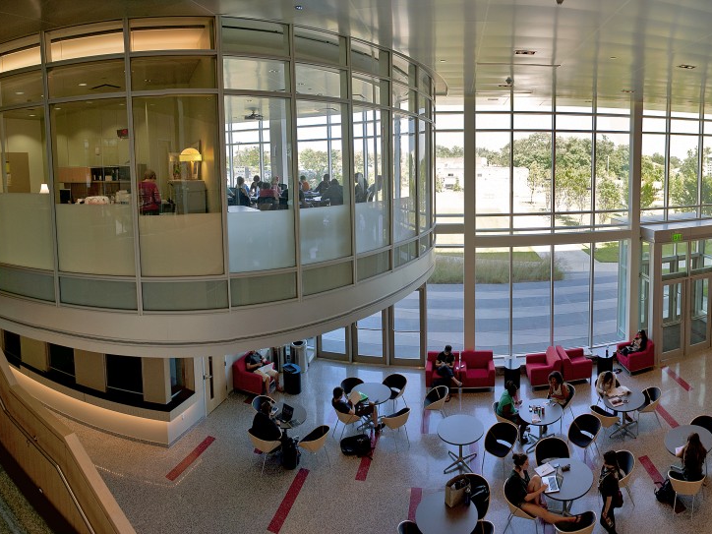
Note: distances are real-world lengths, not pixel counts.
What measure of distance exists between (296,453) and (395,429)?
6.73 ft

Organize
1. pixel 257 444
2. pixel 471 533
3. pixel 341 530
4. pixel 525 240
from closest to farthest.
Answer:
1. pixel 471 533
2. pixel 341 530
3. pixel 257 444
4. pixel 525 240

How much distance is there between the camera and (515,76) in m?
10.9

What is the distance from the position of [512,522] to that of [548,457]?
1.34 metres

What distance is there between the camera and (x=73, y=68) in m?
7.17

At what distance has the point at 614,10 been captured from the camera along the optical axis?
21.1 feet

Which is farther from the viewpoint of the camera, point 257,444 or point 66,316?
point 257,444

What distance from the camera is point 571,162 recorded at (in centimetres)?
1430

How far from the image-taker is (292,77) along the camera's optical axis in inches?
284

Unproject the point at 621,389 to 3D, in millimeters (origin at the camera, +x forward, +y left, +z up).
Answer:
(10177, -5014, -2326)

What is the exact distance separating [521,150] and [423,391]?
260 inches

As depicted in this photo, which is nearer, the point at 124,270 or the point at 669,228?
the point at 124,270

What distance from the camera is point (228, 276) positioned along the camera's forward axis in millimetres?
7010

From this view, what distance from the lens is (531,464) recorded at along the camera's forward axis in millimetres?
9045

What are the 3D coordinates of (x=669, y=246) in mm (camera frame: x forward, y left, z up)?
(14008, -8214, 542)

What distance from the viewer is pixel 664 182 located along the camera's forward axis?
49.9ft

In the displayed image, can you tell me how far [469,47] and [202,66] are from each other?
406cm

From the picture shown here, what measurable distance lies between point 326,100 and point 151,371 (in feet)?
19.8

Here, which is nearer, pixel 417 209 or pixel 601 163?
pixel 417 209

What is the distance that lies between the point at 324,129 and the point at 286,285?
2.16 metres

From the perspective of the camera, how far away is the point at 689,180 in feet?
51.5

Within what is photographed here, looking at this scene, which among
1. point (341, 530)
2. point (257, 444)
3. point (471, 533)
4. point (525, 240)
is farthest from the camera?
point (525, 240)

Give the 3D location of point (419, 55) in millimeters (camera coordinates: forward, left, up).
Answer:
(9030, -1043, 3442)
